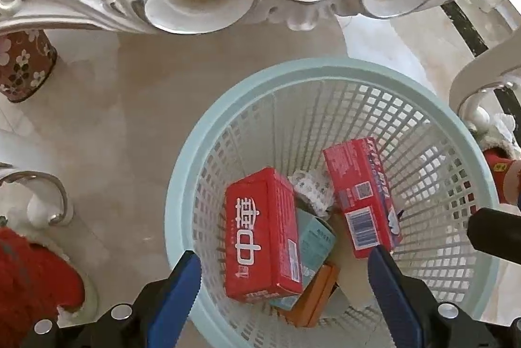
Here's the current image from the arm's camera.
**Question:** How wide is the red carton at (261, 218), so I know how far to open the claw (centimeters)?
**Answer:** 5.8 centimeters

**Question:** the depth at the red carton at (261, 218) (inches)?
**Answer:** 8.9 inches

